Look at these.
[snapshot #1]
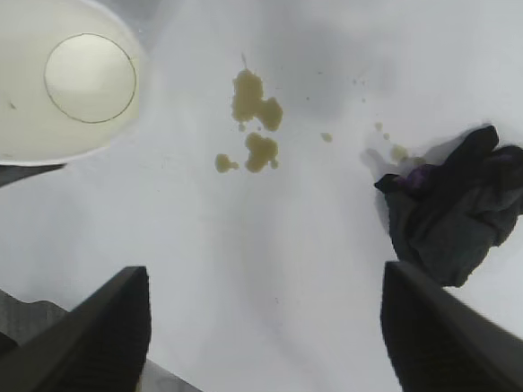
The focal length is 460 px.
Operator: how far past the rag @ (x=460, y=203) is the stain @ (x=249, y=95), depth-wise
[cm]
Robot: 9.0
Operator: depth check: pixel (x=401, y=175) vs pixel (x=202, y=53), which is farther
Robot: pixel (x=202, y=53)
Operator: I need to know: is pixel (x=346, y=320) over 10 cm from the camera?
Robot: yep
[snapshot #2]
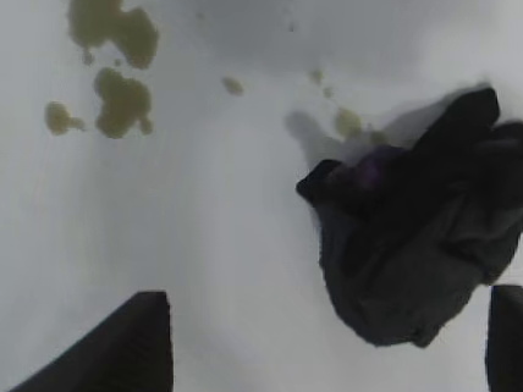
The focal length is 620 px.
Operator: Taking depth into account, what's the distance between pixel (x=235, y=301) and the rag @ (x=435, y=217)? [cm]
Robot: 12.4
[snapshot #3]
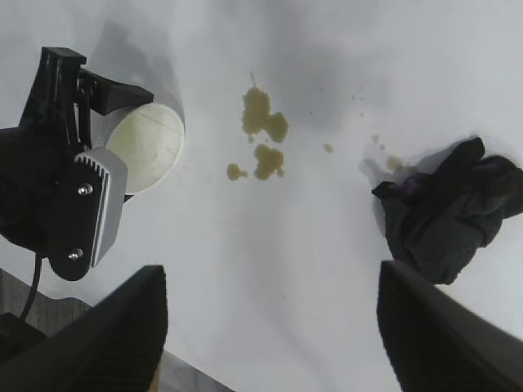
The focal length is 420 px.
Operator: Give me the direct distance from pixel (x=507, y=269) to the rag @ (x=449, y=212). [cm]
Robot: 7.7
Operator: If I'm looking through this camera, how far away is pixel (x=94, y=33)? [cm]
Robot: 41.6
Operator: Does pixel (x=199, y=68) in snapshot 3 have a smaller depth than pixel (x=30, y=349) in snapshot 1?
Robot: nope
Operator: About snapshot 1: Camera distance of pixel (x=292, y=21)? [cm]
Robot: 32.4
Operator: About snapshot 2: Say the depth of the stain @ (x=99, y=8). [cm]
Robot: 27.6
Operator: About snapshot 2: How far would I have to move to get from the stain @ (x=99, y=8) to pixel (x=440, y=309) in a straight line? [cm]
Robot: 18.8
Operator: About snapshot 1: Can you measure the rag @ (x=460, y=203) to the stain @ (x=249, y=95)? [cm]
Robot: 17.1
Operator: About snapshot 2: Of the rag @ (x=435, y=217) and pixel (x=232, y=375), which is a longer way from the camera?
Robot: pixel (x=232, y=375)
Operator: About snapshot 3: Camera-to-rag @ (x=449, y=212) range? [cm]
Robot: 25.8
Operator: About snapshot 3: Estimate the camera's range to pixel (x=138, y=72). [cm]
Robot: 40.1
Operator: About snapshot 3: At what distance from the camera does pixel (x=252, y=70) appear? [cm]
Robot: 34.9
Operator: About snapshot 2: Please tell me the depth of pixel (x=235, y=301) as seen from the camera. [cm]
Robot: 29.9
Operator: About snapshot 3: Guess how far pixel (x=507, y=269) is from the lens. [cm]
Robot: 29.2
